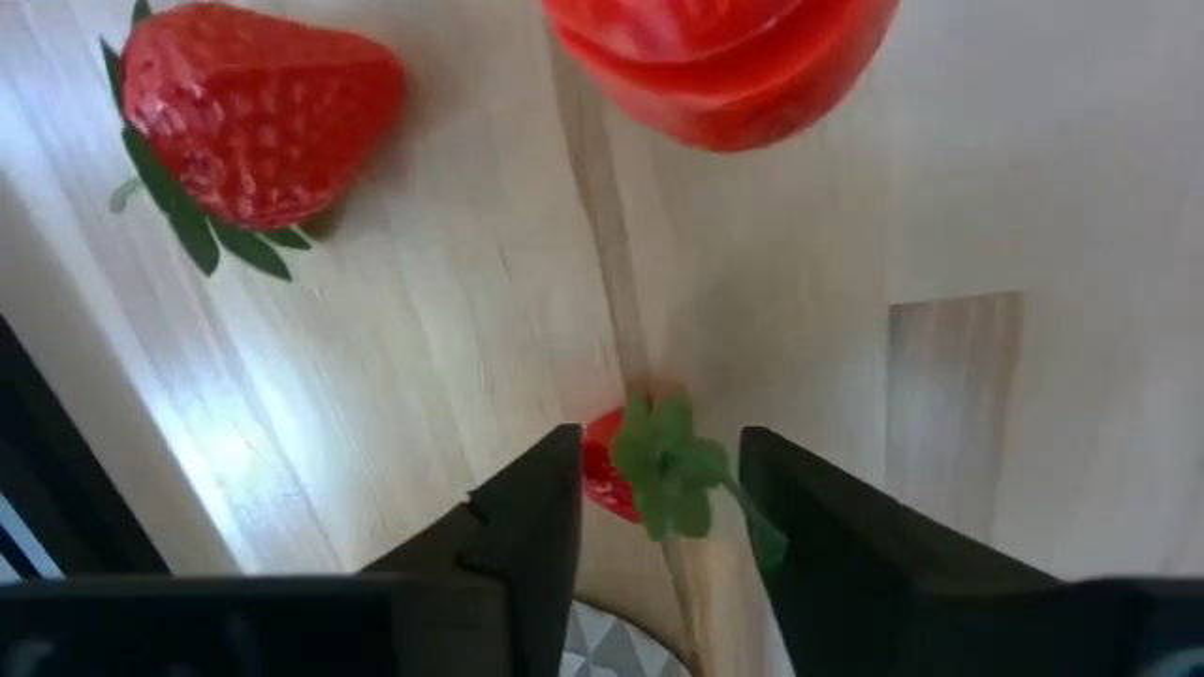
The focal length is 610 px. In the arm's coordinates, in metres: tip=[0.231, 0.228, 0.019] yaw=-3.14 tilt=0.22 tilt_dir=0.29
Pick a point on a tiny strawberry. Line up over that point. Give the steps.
Tiny strawberry: at (612, 469)
Where the gripper would land: (663, 450)
Error right in the image ≈ -0.009 m
Error up in the image ≈ -0.003 m
Image right, in the arm's axes = (cos(yaw), sin(yaw)) = (cos(-3.14), sin(-3.14)) = (-1.000, -0.002)
Image up, in the arm's axes = (-sin(yaw), cos(yaw)) = (0.002, -1.000)
Move = error right × image right + error up × image up = -0.009 × (-1.000, -0.002) + (-0.003) × (0.002, -1.000) = (0.009, 0.003) m
New position = tip + move = (0.231, 0.228) + (0.009, 0.003) = (0.240, 0.231) m
Distance to move = √(0.009² + 0.003²) = 0.009 m
Lined up already (within 0.02 m)? 0.009 < 0.02, so yes
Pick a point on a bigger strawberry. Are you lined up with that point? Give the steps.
Bigger strawberry: at (254, 115)
Where the gripper would land: (663, 450)
Error right in the image ≈ -0.055 m
Error up in the image ≈ 0.057 m
Image right, in the arm's axes = (cos(yaw), sin(yaw)) = (cos(-3.14), sin(-3.14)) = (-1.000, -0.002)
Image up, in the arm's axes = (-sin(yaw), cos(yaw)) = (0.002, -1.000)
Move = error right × image right + error up × image up = -0.055 × (-1.000, -0.002) + 0.057 × (0.002, -1.000) = (0.055, -0.057) m
New position = tip + move = (0.231, 0.228) + (0.055, -0.057) = (0.286, 0.171) m
Distance to move = √(0.055² + (-0.057)²) = 0.079 m
Lined up (within 0.02 m)? 0.079 ≥ 0.02, so no
